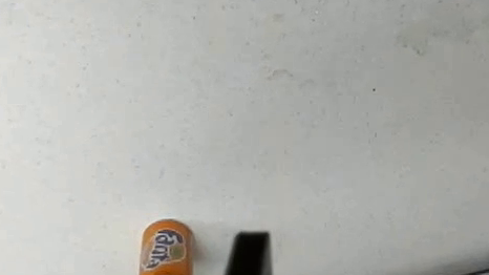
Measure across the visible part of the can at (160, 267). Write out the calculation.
Physical size ≈ 5.3 cm
Endpoints: (140, 267), (192, 267)
Size in pixels = 192 - 140 = 52 px
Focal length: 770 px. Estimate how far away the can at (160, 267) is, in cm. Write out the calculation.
Depth = focal length * physical size / size in pixels = 770 * 5.3 / 52 = 78.5 cm
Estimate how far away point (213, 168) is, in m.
0.836
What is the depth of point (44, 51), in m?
0.737
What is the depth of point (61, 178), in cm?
81.5
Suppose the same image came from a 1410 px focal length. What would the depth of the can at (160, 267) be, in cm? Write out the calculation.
Depth = focal length * physical size / size in pixels = 1410 * 5.3 / 52 = 143.7 cm
